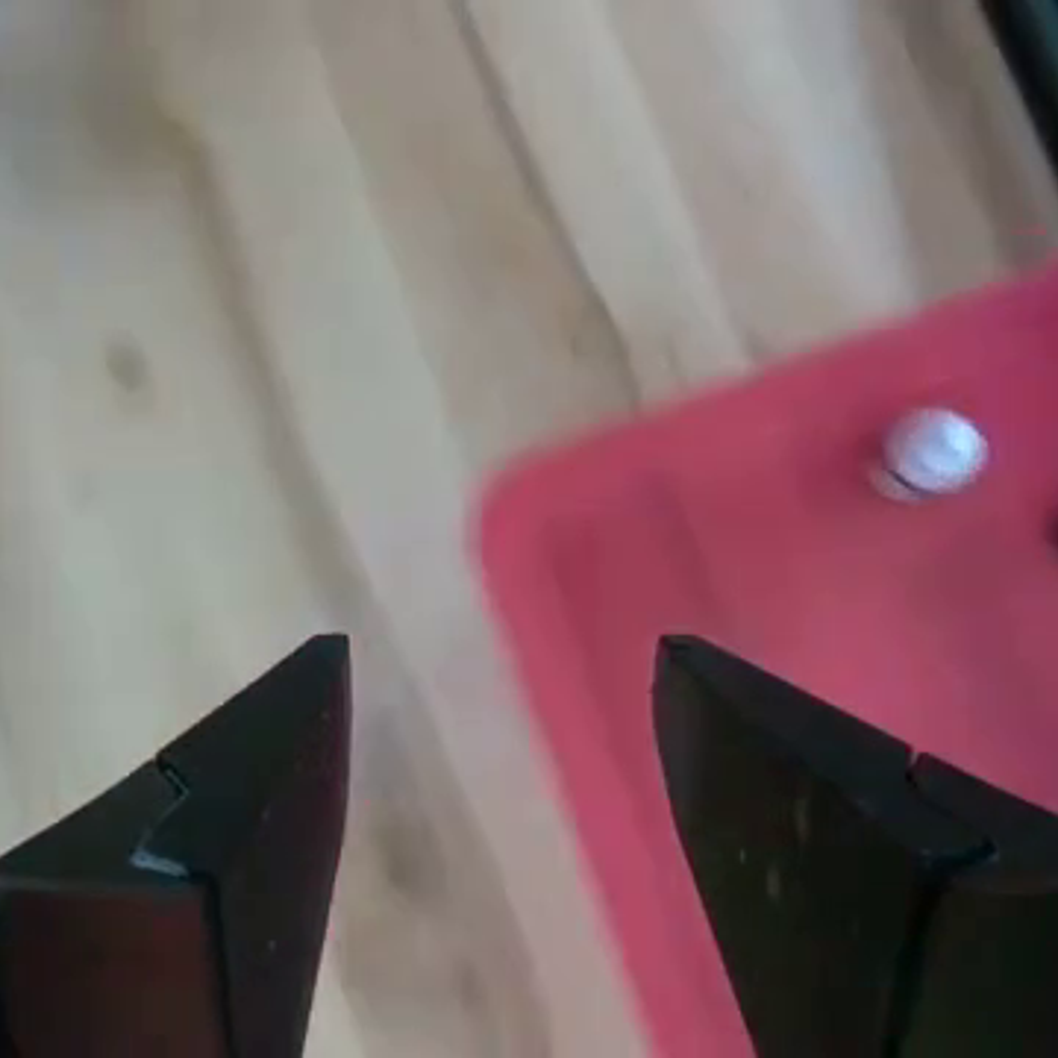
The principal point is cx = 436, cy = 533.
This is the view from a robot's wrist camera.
[request] how far is the small white-capped bottle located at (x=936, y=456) from the camera along each axis (x right, y down, z forward)? give three numbers in cm.
[reply] (12.0, -1.6, 22.6)
